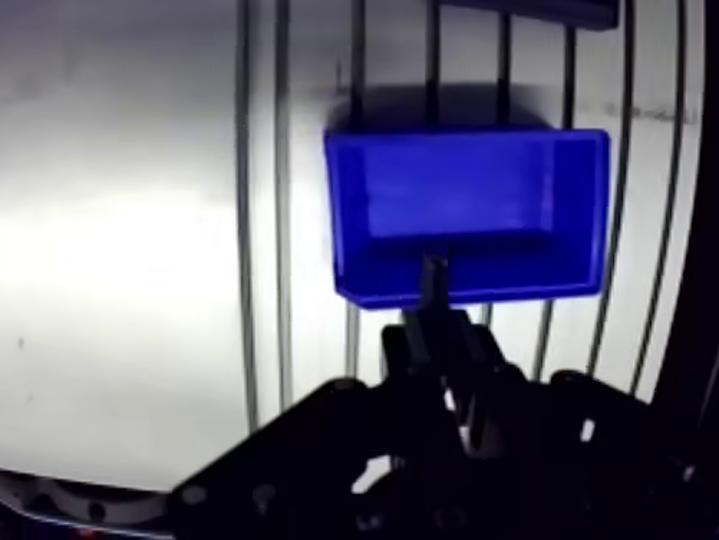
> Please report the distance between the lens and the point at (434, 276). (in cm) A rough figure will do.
17 cm
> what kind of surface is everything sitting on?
pale, shiny surface with dark grooves
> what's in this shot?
A dark robot gripper is reaching over the edge of an open blue bin on a pale, grooved surface, with part of another dark blue item at the top edge.
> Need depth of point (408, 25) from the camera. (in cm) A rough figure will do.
34 cm
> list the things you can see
blue bin, black gripper, part of a dark blue item
